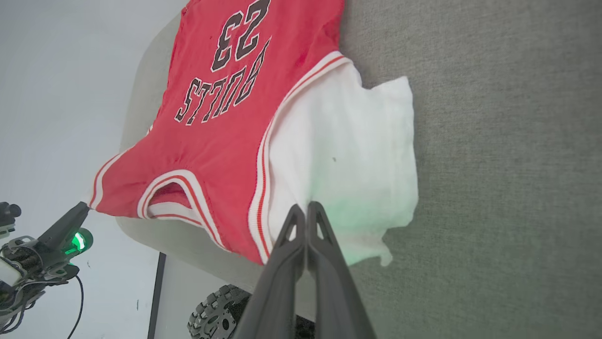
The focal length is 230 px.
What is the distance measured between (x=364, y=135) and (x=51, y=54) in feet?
3.705

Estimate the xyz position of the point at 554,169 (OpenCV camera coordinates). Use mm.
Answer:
(122, 0, 106)

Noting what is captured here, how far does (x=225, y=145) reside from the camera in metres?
0.238

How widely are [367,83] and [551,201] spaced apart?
136 millimetres

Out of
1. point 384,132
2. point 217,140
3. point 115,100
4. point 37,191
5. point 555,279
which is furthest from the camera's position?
point 115,100

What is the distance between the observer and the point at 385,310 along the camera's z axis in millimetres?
149

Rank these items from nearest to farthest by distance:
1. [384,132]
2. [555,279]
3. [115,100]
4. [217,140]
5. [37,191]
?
[555,279]
[384,132]
[217,140]
[37,191]
[115,100]

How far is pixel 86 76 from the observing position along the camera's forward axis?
0.840 metres

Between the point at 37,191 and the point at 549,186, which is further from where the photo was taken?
the point at 37,191

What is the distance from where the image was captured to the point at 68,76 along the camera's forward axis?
0.807 meters

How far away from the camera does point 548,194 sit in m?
0.106

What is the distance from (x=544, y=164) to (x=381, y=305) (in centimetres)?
11.9

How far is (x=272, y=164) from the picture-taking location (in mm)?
147

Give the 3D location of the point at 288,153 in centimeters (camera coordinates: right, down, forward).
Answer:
(-0.7, -1.0, 14.6)

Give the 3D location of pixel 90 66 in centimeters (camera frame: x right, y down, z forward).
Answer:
(-79.1, -39.1, 84.7)

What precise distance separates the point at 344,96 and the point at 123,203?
29.8 cm

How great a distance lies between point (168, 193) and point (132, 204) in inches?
2.40

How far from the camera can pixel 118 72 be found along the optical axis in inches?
35.99

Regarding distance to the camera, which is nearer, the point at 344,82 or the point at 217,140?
the point at 344,82

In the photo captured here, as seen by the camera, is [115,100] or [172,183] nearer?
[172,183]

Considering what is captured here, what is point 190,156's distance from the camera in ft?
0.889

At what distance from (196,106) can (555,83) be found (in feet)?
1.116

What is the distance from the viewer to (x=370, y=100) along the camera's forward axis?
0.550ft
